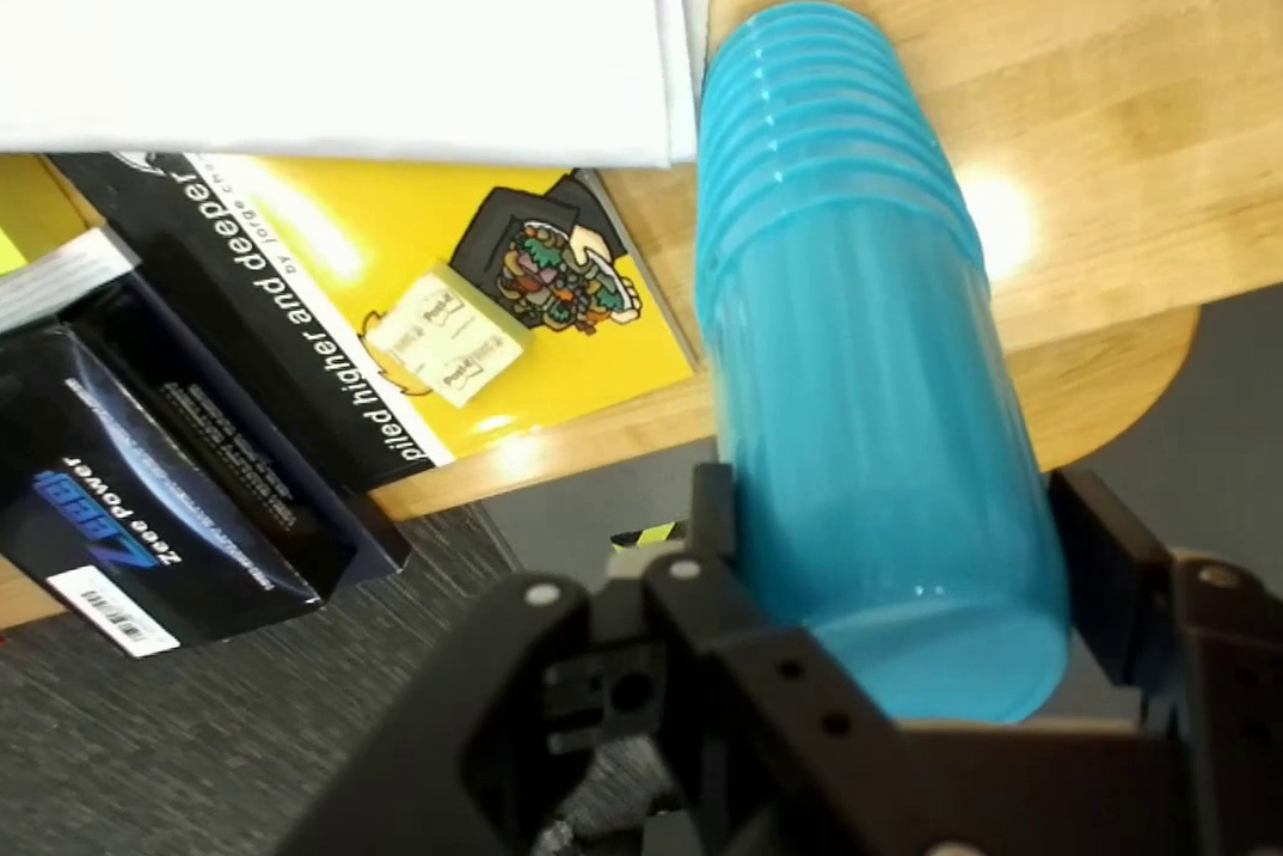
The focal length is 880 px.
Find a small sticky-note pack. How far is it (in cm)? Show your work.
Pixel: (447, 337)
Endpoints: (400, 298), (497, 374)
Size in pixels = sqrt((497 - 400)^2 + (374 - 298)^2) = 123 px
Physical size: about 5.1 cm
Depth = focal length * physical size / size in pixels = 880 * 5.1 / 123 = 36.5 cm
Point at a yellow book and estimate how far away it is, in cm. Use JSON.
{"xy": [593, 378], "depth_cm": 40.2}
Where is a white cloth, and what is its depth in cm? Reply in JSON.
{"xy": [392, 73], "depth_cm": 30.1}
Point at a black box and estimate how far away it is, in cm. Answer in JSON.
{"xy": [176, 472], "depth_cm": 38.7}
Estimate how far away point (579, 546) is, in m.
1.933
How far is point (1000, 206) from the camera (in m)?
0.354
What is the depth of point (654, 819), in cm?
248.1
